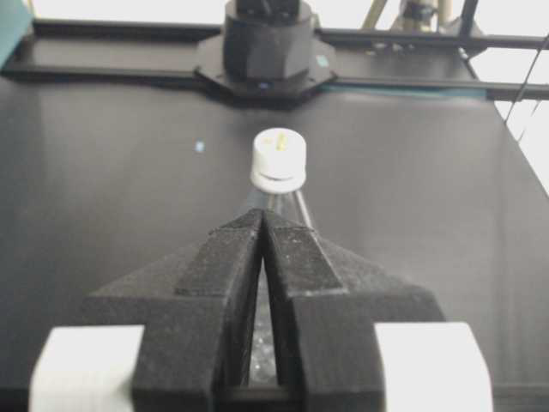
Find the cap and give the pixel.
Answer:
(280, 160)

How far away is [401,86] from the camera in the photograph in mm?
678

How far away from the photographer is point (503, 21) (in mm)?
807

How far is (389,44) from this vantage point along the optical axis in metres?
0.771
